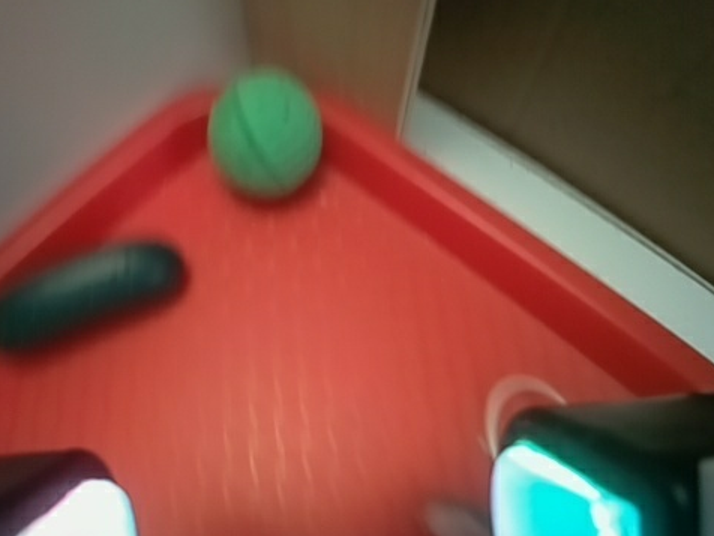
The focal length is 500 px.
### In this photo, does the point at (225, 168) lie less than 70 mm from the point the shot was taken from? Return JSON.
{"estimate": false}

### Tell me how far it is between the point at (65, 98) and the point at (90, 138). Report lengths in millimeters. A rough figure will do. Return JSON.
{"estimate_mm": 18}

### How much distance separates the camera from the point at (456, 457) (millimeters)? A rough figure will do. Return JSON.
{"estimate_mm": 152}

